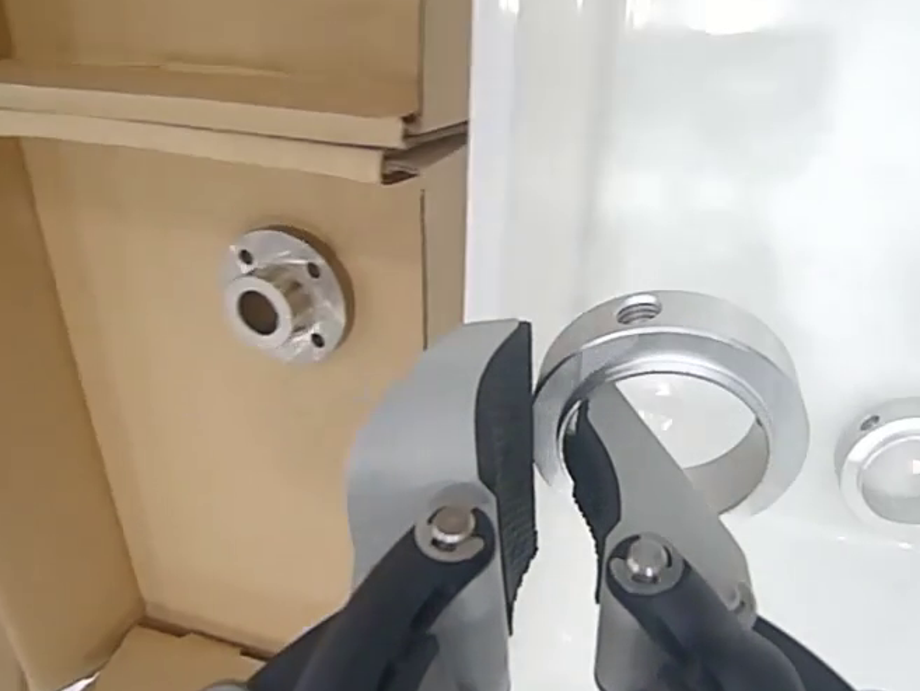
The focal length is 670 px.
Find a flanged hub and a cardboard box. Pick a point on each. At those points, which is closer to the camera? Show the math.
Flanged hub: pixel (286, 299), depth ≈ 24.8 cm
Cardboard box: pixel (81, 372), depth ≈ 32.3 cm
Depths: 24.8 < 32.3
Closer to the camera: flanged hub
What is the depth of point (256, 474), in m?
0.320
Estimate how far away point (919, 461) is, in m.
0.231
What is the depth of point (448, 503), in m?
0.095
